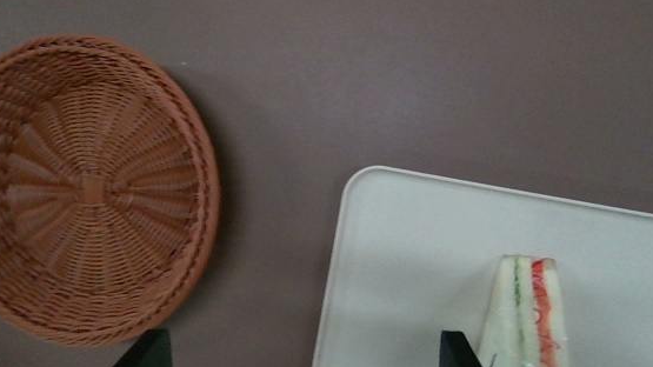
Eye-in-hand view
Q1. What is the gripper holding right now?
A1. Nothing

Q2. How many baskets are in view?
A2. One

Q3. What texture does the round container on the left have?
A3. A woven wicker texture

Q4. How far is it, along the gripper's heading, from the fingertips to the tray at (411, 278)? I need it in cm. Number only.
A4. 26.7

Q5. Is the tray at (411, 278) to the gripper's left or to its right?
A5. right

